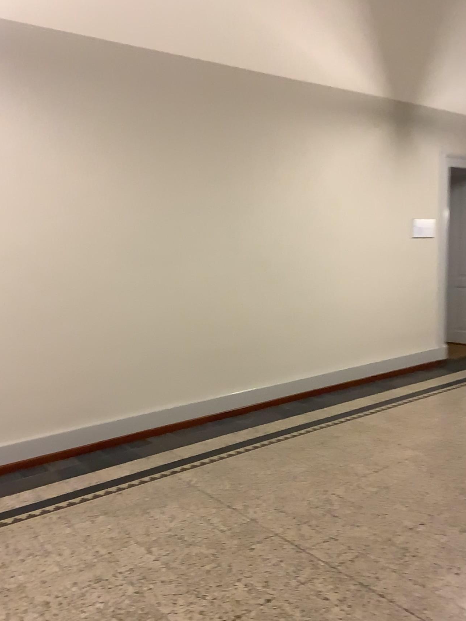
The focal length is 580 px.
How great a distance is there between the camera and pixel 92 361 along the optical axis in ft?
14.4

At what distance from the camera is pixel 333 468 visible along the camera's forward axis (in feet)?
13.0

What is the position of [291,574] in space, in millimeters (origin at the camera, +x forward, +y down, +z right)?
(2708, 1214, 271)

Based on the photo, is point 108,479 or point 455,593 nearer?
point 455,593

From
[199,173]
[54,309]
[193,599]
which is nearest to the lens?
[193,599]

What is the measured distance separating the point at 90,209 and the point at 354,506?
271 cm

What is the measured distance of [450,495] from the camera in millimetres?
3506

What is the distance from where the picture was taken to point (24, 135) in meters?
3.90

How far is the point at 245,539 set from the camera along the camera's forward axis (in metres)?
3.02

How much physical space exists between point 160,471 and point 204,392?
3.82 feet

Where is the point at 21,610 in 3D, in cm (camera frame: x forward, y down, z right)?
(249, 127, -89)

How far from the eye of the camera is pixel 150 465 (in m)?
4.02

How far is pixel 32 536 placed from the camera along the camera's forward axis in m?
3.08

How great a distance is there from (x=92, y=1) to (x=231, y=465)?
3424 mm

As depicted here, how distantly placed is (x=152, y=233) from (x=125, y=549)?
246 centimetres

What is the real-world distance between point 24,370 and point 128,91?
2192mm

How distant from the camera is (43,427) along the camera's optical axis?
13.7 ft

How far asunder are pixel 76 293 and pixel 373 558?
2.65 m

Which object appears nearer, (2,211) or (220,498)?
(220,498)

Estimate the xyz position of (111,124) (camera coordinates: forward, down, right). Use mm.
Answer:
(4299, -1388, -904)

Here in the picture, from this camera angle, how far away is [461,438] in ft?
14.6

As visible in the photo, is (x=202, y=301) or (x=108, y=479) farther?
(x=202, y=301)

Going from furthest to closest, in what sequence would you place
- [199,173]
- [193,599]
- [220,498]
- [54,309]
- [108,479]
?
[199,173]
[54,309]
[108,479]
[220,498]
[193,599]
